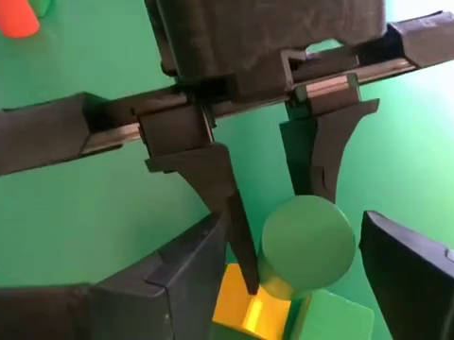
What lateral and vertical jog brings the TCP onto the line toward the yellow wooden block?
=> left 1.6 centimetres and down 5.3 centimetres
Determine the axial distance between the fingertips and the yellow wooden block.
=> 1.0 centimetres
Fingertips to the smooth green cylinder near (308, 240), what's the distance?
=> 1.5 centimetres
